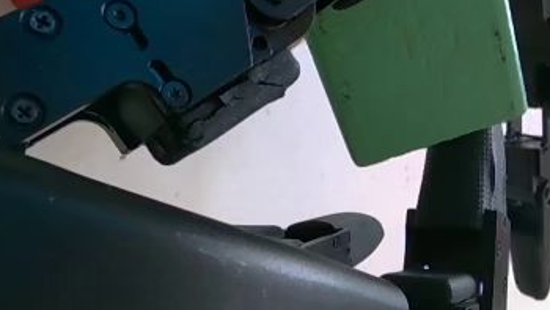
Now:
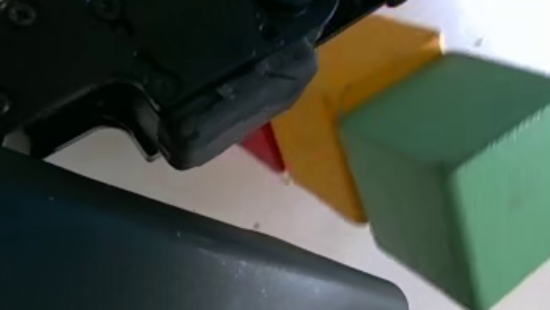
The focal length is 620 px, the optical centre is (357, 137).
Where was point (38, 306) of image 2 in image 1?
on the gripper
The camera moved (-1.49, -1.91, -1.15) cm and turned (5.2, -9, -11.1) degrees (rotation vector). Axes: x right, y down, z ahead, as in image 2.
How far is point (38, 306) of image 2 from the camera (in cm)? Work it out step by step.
Match in image 1: it moves with the camera, so can't triangulate
Estimated depth ≈ 5.4 cm
